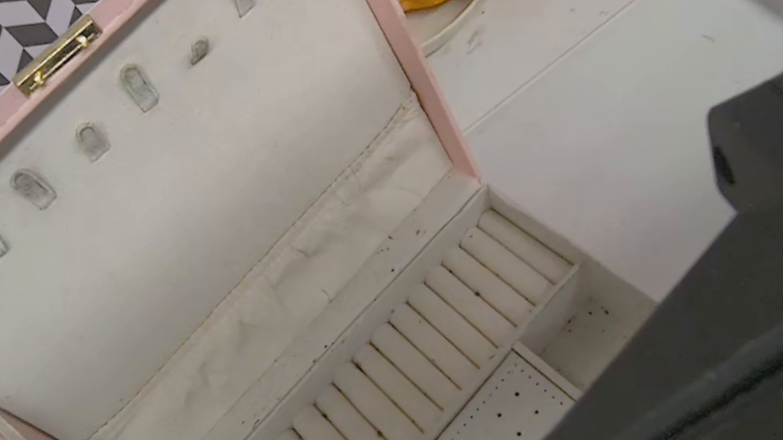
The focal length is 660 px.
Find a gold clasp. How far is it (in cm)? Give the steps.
Location: (55, 55)
Edge pixels: (21, 91), (95, 23)
Size in pixels = sqrt((95 - 21)**2 + (91 - 23)**2) = 100 px
Physical size ~ 3.4 cm
Depth = focal length * physical size / size in pixels = 660 * 3.4 / 100 = 22.4 cm
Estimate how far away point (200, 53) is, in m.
0.269
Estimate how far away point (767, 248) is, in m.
0.088
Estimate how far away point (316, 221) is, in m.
0.350
